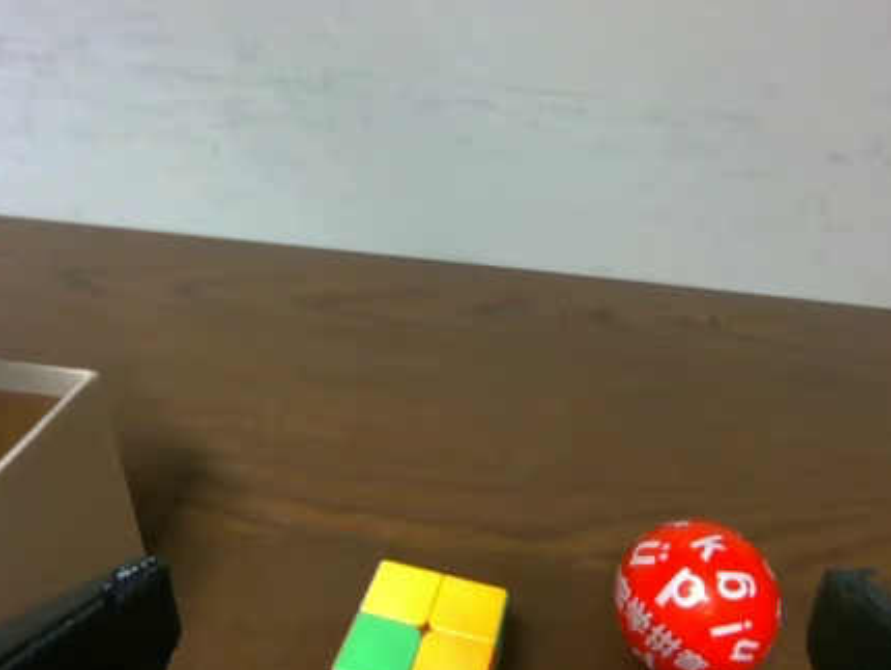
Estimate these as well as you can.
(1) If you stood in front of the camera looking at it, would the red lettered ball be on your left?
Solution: yes
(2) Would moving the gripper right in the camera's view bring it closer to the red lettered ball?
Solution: yes
